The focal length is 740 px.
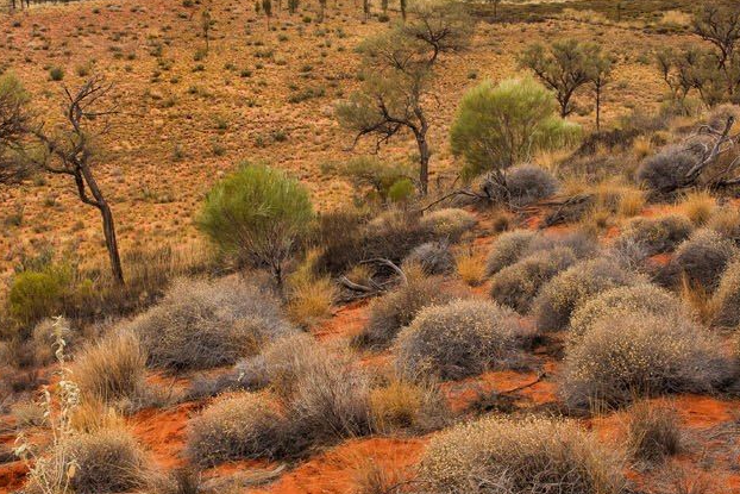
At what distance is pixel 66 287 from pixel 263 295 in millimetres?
6491

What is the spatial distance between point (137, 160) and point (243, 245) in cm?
2004

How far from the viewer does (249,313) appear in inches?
412

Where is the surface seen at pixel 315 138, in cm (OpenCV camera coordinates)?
(-251, -511, 3413)

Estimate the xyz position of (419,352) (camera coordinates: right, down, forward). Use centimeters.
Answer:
(51, 106, 787)

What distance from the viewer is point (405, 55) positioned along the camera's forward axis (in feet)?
78.4

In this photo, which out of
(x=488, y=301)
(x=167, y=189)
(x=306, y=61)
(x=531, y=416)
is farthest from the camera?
(x=306, y=61)

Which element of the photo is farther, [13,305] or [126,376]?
[13,305]

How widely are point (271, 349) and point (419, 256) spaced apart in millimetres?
4294

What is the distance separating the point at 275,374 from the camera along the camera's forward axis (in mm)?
7838

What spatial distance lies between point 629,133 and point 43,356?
1688 cm

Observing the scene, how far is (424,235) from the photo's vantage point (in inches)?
542

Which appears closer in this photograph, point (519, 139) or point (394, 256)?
point (394, 256)

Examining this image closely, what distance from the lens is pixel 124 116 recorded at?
3642 centimetres

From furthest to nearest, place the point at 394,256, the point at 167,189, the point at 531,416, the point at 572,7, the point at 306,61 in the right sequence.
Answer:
the point at 572,7, the point at 306,61, the point at 167,189, the point at 394,256, the point at 531,416

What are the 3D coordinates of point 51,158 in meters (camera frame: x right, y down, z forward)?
(-8.14, -2.30, 18.92)

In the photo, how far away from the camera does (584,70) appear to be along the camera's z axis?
31.7 metres

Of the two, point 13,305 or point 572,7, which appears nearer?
point 13,305

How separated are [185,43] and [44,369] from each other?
4126 cm

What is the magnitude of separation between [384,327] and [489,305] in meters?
1.76

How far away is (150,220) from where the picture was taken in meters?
25.3

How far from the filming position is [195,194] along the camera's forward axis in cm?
2816

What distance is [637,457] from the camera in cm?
525
